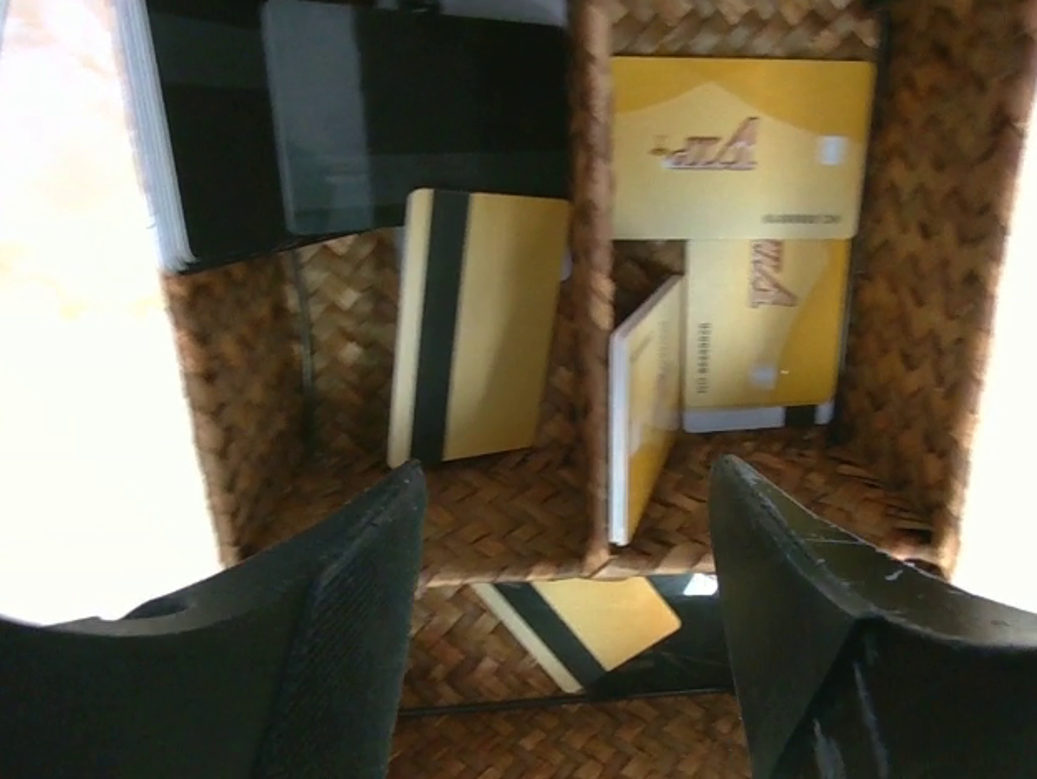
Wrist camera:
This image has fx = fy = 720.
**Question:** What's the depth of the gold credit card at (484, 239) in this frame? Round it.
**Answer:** 22 cm

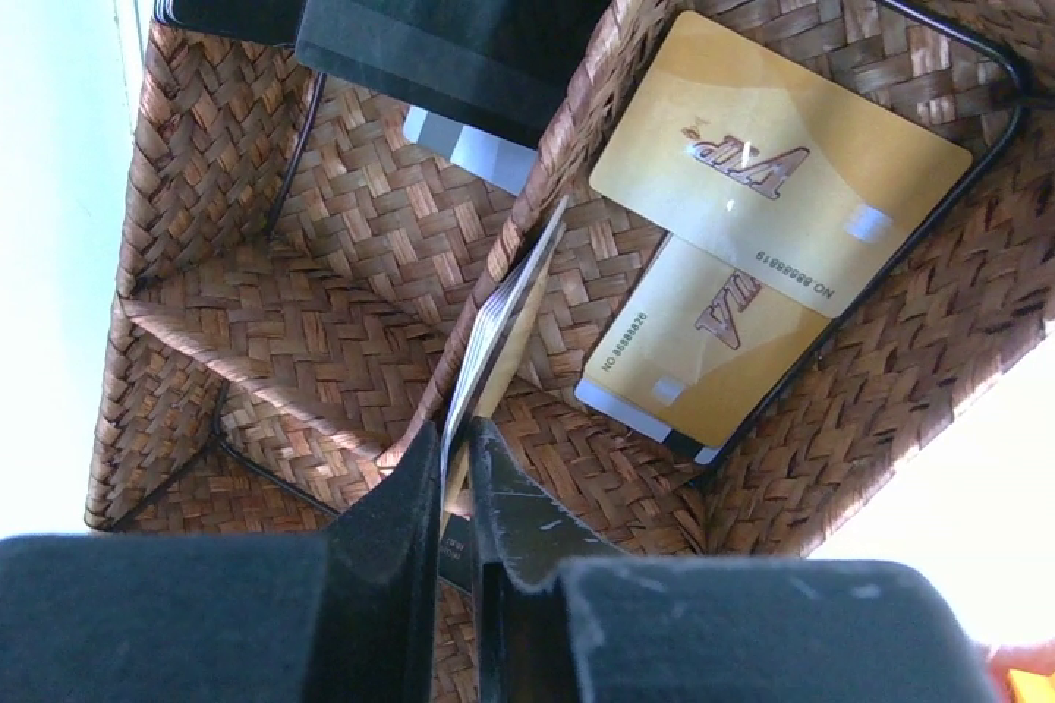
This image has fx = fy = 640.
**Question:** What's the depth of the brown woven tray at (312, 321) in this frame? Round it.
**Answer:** 21 cm

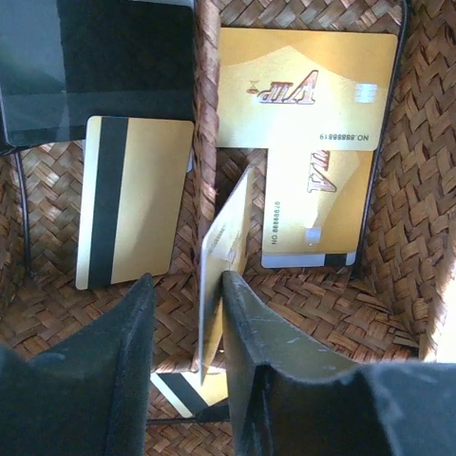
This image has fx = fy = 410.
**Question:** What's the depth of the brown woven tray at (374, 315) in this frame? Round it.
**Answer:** 20 cm

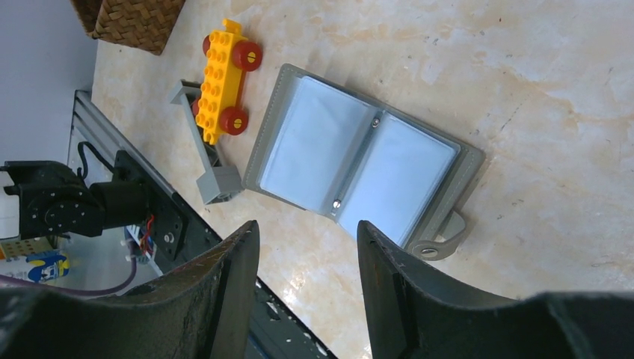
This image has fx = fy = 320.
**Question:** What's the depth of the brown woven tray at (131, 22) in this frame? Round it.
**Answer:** 35 cm

